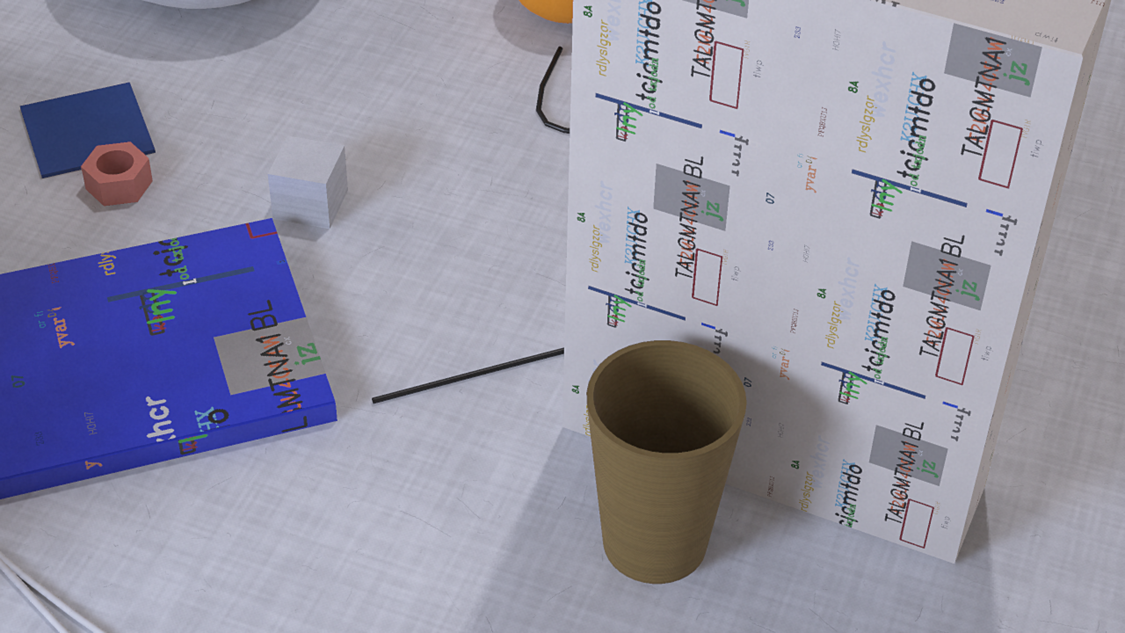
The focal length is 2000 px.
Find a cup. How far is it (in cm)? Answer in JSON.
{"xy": [655, 488], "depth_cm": 86.9}
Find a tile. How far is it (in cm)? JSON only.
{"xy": [83, 127], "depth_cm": 114.9}
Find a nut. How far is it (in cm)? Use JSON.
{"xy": [116, 163], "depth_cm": 112.0}
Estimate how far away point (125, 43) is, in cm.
120.9
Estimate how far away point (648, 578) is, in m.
0.927
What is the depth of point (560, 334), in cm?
104.3
